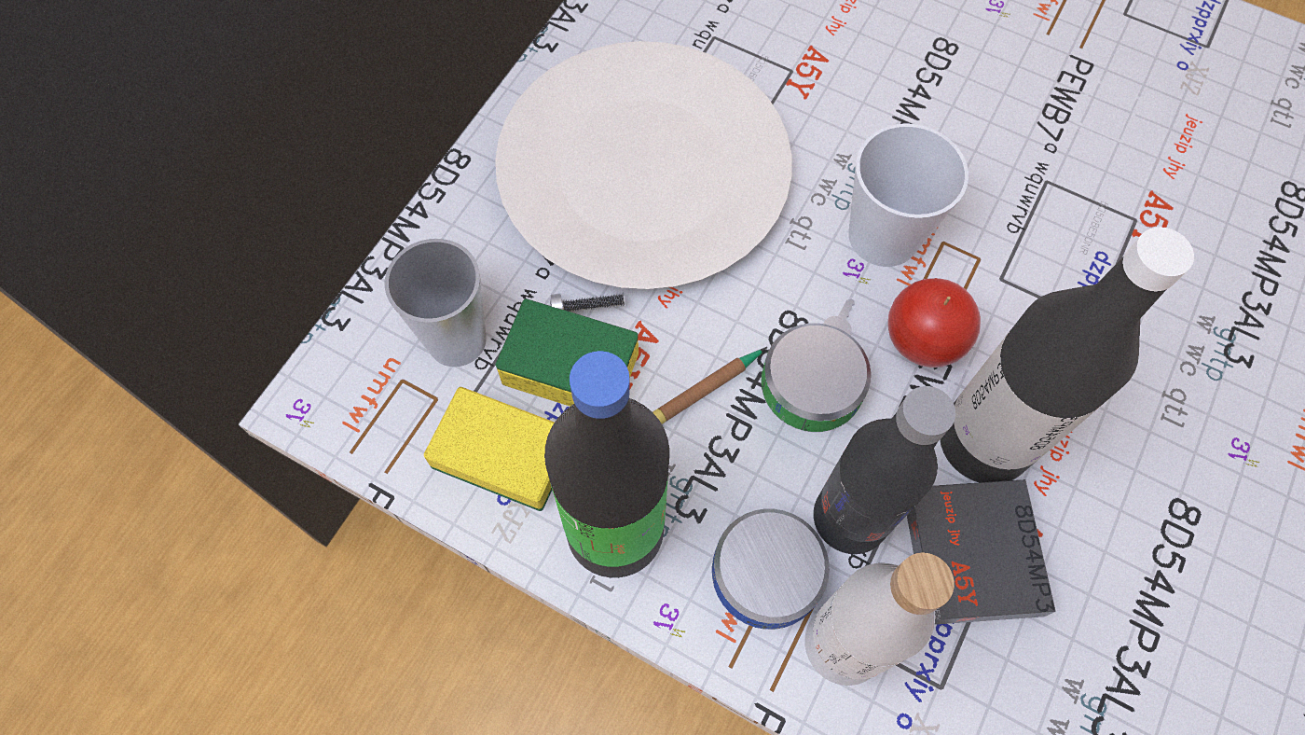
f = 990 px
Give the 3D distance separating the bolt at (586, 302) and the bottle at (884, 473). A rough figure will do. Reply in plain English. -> Straight-line distance, the bolt at (586, 302) to the bottle at (884, 473): 12 inches.
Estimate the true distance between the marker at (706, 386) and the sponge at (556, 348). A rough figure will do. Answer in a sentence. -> The vector from the marker at (706, 386) to the sponge at (556, 348) has a length of 5 inches.
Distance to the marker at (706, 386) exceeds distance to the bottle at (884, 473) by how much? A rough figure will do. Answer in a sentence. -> The depth of the marker at (706, 386) minus the depth of the bottle at (884, 473) comes out to 7 inches.
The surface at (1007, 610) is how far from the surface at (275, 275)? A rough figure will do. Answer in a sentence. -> As the crow flies, the surface at (275, 275) to the surface at (1007, 610) is 31 inches.
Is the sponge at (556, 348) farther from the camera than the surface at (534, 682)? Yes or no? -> No
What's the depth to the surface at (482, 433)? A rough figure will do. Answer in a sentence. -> The surface at (482, 433) appears at a camera distance of 30 inches.
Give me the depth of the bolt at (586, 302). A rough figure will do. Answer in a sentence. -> The scene depth at the bolt at (586, 302) is 33 inches.
